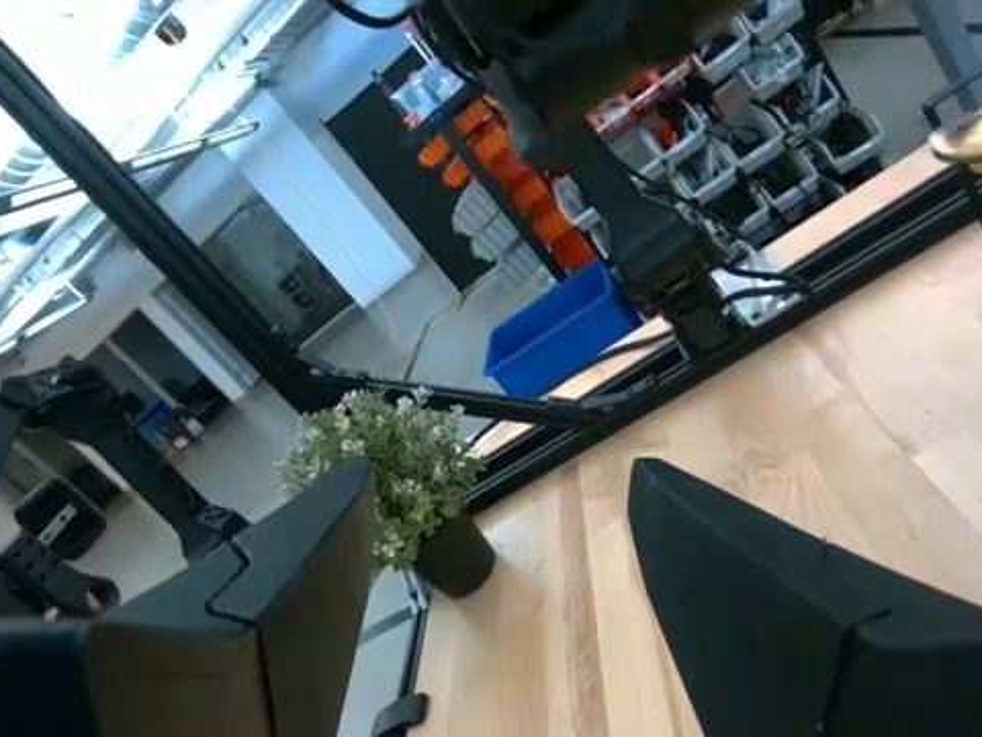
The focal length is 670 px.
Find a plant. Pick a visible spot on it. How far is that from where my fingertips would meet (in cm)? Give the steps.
Where the fingertips would meet: pixel (500, 487), depth ~ 10.9 cm
Plant: pixel (404, 432), depth ~ 58.0 cm
Forward = object depth - fingertip depth = 58.0 - 10.9 = 47.1 cm
Right of the fingertips ~ -3.8 cm
Down from the fingertips ~ 3.2 cm
Straight-line distance = sqrt(forward**2 + right**2 + down**2) = sqrt(47.1**2 + (-3.8)**2 + 3.2**2) = 47.4 cm
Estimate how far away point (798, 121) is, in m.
2.048
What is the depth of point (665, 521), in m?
0.091
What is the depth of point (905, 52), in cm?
313.9
